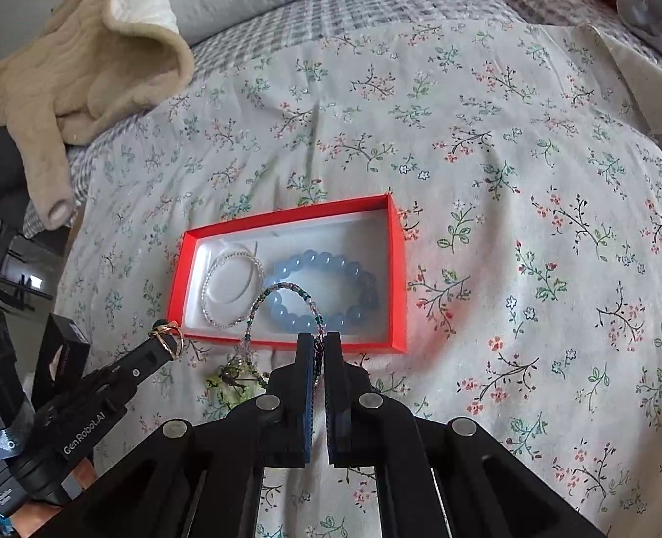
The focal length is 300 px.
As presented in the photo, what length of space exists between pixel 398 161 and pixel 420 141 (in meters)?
0.032

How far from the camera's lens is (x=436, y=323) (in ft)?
0.659

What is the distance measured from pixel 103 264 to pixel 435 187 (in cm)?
45.4

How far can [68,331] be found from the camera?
32.7cm

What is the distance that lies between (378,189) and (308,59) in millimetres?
237

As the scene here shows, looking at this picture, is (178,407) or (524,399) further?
(178,407)

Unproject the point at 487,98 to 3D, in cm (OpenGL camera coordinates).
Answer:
(18.1, 19.4, -27.1)

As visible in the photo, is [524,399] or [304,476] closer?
[524,399]

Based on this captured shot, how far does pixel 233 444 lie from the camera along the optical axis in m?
0.063

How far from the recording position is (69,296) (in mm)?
388

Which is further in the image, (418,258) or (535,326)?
(418,258)

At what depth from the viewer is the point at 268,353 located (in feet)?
0.791

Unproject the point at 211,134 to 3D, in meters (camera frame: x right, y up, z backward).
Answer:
(-0.181, 0.205, -0.401)

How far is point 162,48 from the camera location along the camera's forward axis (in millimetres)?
434

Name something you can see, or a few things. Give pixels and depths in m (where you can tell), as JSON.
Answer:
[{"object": "beige garment", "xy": [83, 57]}, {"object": "thin green-and-clear beaded bangle", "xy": [275, 289]}, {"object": "red box", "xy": [397, 277], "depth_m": 0.178}, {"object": "clear beaded bracelet", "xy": [209, 275]}, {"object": "green stone", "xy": [227, 393], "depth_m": 0.238}, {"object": "pale blue bead bracelet", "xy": [323, 260]}]

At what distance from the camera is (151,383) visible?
26.5 centimetres

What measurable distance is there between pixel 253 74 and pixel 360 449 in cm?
44.8

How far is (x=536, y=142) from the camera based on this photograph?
0.213 m
